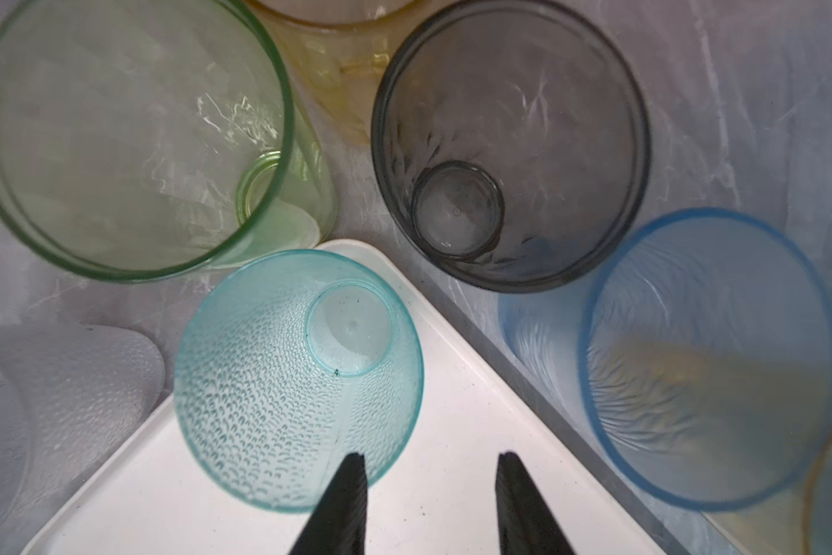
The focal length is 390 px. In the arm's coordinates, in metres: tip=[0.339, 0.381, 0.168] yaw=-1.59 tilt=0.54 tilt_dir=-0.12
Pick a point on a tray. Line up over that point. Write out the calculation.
Tray: pixel (153, 540)
Spot straight below the gripper: (427, 422)
Offset right in the picture ≈ -0.154 m
Offset up in the picture ≈ -0.097 m
Picture right, in the arm's axes = (cos(yaw), sin(yaw)) = (cos(-1.59), sin(-1.59)) = (-0.019, -1.000)
Picture up, in the arm's axes = (-sin(yaw), cos(yaw)) = (1.000, -0.019)
Move = offset right × picture right + offset up × picture up = -0.154 × (-0.019, -1.000) + (-0.097) × (1.000, -0.019) = (-0.094, 0.156) m
Goal = tip + move = (0.339, 0.381) + (-0.094, 0.156) = (0.245, 0.537) m
Length of the move = √((-0.094)² + 0.156²) = 0.182 m
Lined up before moving (within 0.02 m)? 0.182 ≥ 0.02, so no
